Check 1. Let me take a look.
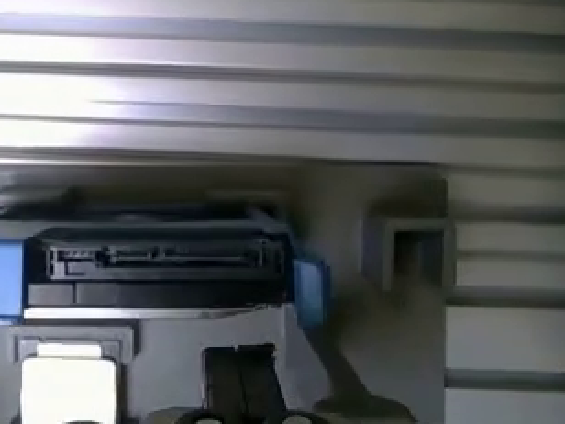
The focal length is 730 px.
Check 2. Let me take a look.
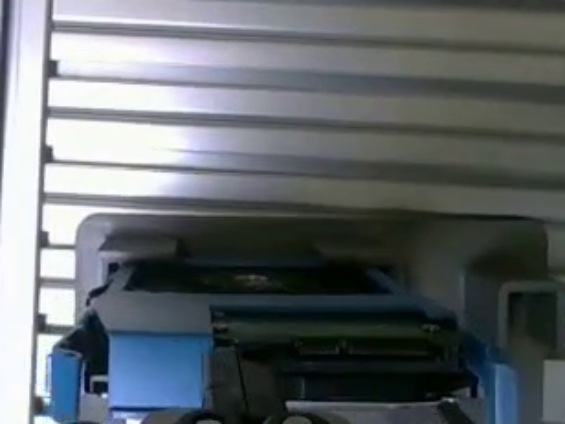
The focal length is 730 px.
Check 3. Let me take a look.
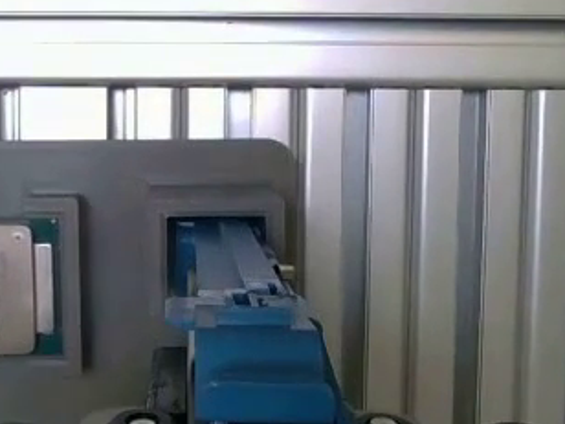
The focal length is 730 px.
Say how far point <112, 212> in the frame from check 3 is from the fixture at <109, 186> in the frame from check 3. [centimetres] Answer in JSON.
{"answer_cm": 0.9}
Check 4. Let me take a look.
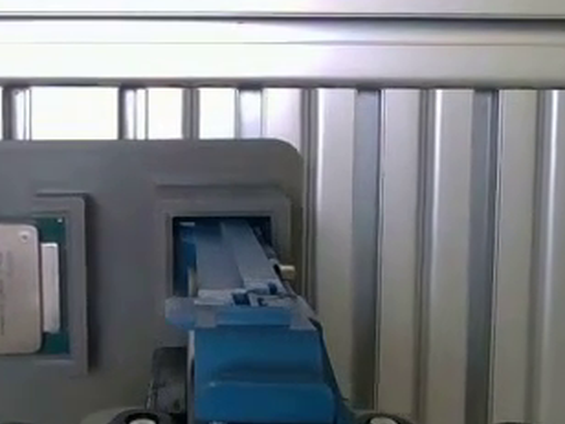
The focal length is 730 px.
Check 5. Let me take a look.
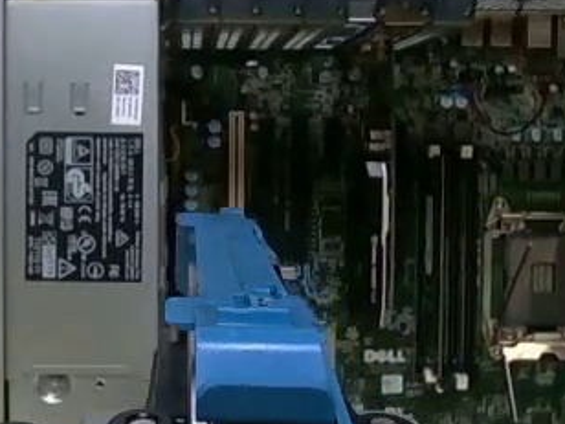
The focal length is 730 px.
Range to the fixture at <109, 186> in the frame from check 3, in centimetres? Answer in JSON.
{"answer_cm": 23.5}
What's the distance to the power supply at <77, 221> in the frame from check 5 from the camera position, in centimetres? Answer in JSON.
{"answer_cm": 30.6}
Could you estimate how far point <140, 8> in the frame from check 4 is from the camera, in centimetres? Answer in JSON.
{"answer_cm": 24.0}
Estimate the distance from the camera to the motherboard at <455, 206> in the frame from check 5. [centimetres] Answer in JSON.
{"answer_cm": 47.9}
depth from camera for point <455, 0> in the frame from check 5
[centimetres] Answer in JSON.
{"answer_cm": 32.5}
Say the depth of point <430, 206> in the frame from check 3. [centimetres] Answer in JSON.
{"answer_cm": 26.3}
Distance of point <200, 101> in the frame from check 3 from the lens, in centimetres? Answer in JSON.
{"answer_cm": 24.7}
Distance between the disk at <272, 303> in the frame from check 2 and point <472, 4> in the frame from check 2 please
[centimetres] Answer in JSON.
{"answer_cm": 20.4}
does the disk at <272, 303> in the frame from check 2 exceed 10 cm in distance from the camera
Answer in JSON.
{"answer": true}
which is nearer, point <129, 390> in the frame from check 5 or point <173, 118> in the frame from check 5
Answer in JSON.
{"answer": "point <129, 390> in the frame from check 5"}
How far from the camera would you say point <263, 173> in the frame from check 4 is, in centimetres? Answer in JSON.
{"answer_cm": 24.5}
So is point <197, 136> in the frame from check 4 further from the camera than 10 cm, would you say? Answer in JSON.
{"answer": true}
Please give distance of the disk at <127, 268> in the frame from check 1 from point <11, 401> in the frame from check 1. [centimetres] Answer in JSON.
{"answer_cm": 18.0}
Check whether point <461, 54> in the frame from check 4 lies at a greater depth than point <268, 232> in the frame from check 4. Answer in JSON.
{"answer": true}
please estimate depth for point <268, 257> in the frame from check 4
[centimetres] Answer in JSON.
{"answer_cm": 18.9}
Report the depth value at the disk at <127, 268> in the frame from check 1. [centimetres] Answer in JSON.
{"answer_cm": 18.3}
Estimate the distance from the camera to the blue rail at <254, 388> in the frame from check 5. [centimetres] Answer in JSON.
{"answer_cm": 11.0}
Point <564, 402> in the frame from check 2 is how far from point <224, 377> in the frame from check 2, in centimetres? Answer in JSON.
{"answer_cm": 27.0}
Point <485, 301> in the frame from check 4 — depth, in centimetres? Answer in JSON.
{"answer_cm": 26.8}
